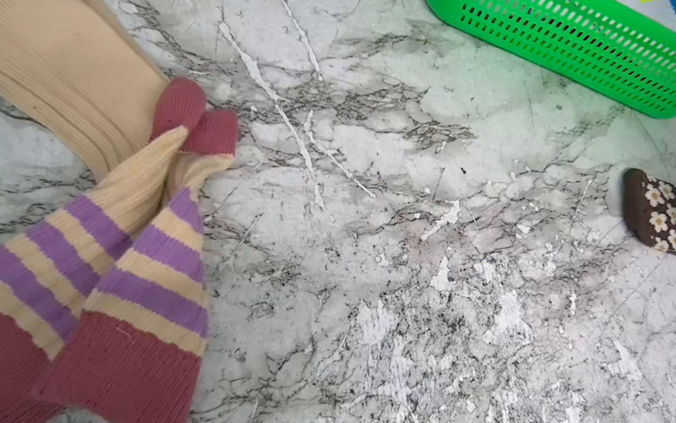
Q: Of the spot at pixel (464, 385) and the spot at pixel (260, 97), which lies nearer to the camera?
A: the spot at pixel (464, 385)
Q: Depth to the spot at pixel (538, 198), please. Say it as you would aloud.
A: thirty-four centimetres
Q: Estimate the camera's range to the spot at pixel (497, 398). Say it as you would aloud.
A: twenty-six centimetres
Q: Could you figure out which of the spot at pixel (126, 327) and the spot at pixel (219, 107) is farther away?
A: the spot at pixel (219, 107)
